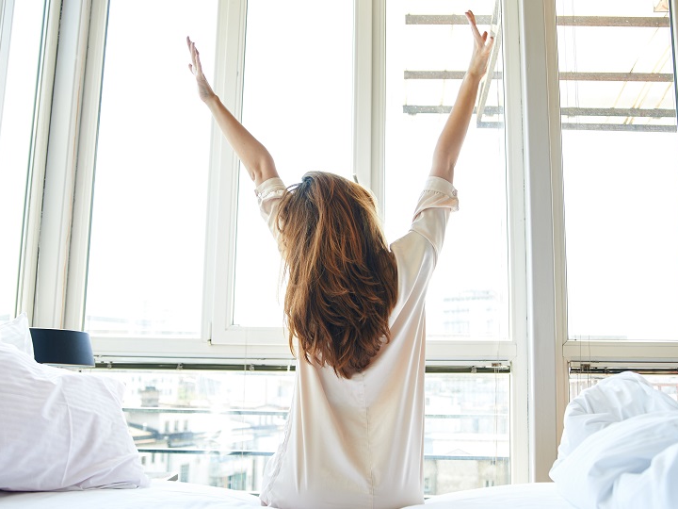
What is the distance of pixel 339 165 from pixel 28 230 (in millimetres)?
1329

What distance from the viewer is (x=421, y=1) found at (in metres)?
2.98

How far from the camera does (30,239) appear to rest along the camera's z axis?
110 inches

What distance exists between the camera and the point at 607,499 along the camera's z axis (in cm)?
97

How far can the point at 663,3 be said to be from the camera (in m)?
2.88

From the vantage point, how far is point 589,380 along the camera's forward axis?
8.48ft

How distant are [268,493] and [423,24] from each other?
2.21 meters

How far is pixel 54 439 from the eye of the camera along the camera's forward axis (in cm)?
157

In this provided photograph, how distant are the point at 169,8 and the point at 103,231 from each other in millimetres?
1072

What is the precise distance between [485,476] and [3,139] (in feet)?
7.43

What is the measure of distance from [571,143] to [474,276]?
26.5 inches

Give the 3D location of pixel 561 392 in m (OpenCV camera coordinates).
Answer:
(0.84, 0.52, 2.54)

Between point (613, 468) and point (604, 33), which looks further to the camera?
point (604, 33)

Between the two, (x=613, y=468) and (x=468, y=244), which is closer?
(x=613, y=468)

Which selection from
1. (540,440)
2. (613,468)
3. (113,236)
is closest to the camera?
(613,468)

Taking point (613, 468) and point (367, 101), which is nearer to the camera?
point (613, 468)

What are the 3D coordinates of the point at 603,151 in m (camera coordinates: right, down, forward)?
(1.08, -0.42, 2.77)

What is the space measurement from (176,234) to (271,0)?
114cm

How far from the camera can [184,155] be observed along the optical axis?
2964 mm

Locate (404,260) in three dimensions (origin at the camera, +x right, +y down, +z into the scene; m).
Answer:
(0.14, 0.01, 1.45)

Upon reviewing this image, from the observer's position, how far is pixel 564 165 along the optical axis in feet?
8.97

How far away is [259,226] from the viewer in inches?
112

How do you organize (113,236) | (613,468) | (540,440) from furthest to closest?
(113,236)
(540,440)
(613,468)
